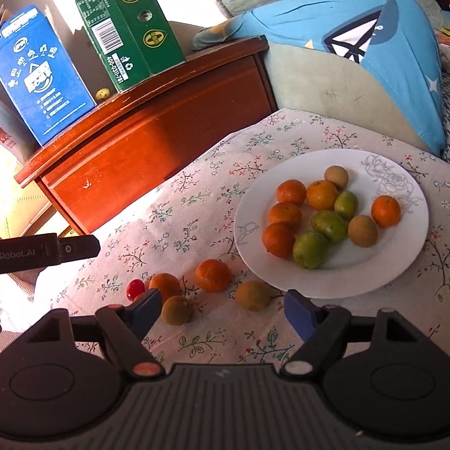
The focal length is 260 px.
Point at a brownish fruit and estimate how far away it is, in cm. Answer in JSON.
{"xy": [252, 295], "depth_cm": 20.5}
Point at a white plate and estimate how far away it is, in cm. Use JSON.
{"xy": [409, 242], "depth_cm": 17.9}
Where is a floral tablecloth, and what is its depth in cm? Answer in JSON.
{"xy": [347, 145], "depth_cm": 30.9}
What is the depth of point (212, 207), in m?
0.339
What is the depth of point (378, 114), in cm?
28.0
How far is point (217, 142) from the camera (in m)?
0.457
